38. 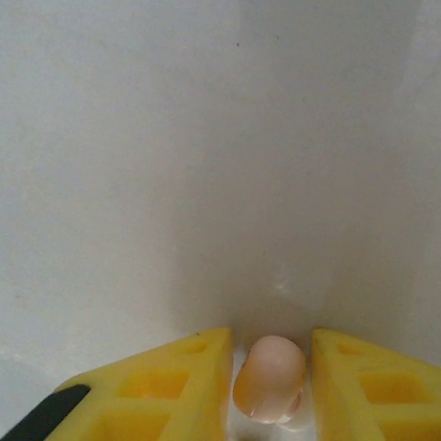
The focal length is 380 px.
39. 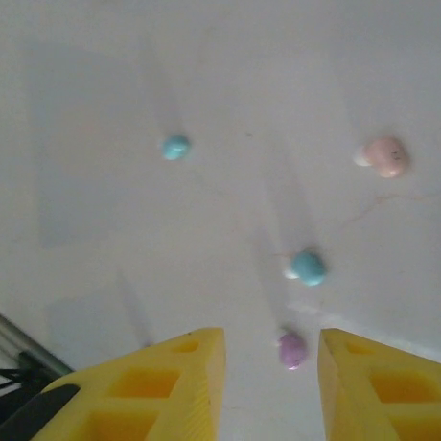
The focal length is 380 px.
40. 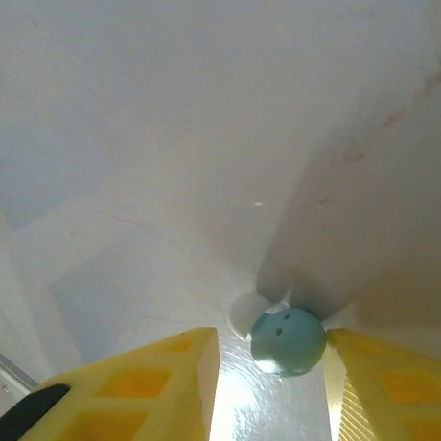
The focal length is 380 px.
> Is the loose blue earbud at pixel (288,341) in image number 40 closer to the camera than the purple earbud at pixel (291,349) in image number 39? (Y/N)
Y
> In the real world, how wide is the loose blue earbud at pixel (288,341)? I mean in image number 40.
18 mm
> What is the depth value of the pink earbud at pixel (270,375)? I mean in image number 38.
82 mm
